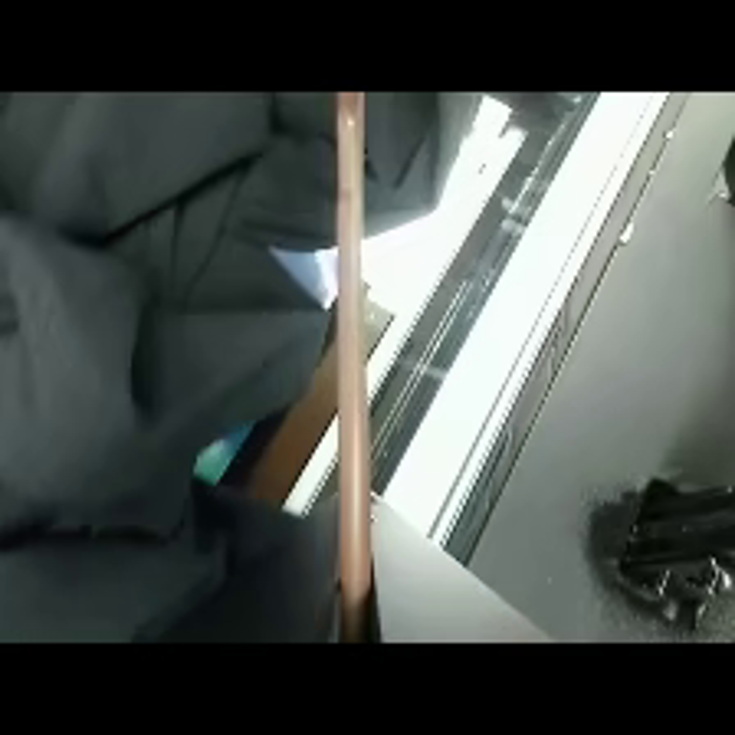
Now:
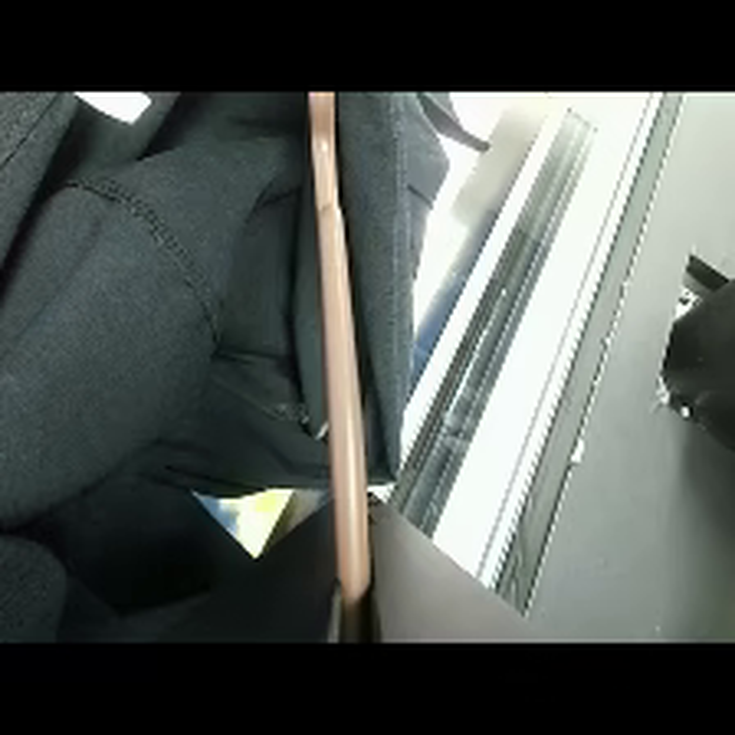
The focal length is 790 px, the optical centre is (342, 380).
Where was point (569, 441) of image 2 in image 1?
[617, 221]
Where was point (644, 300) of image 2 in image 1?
[712, 90]
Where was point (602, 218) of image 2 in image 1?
out of view
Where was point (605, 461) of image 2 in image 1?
[651, 242]
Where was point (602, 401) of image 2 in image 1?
[654, 187]
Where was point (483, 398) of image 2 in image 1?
[535, 177]
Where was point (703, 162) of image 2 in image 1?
out of view
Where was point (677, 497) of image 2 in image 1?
[721, 279]
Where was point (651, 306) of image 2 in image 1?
[718, 97]
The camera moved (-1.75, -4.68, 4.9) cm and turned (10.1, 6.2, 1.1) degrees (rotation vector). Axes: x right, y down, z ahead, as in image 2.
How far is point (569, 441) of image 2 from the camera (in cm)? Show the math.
In image 1: (617, 221)
Lens distortion: small
Without the rotation = (617, 221) rotated by (-10.1, -6.2, -1.1) degrees = (518, 361)
Disparity in y = 361 - 441 = -80 px
Pixels from centre = 361 - 380 = -19 px
Depth = (focal length × move down - pixels from centre × move ahead) / disparity = (790 × (-4.68) - (-19) × 4.9) / (-80) = (-3697.2 - (-93.1)) / (-80) = -3604.1 / (-80) = 45.1 cm
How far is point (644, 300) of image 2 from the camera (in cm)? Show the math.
In image 1: (712, 90)
Lens distortion: small
Without the rotation = (712, 90) rotated by (-10.1, -6.2, -1.1) degrees = (594, 243)
Disparity in y = 243 - 300 = -57 px
Pixels from centre = 243 - 380 = -137 px
Depth = (focal length × move down - pixels from centre × move ahead) / disparity = (790 × (-4.68) - (-137) × 4.9) / (-57) = (-3697.2 - (-671.3)) / (-57) = -3025.9 / (-57) = 53.1 cm
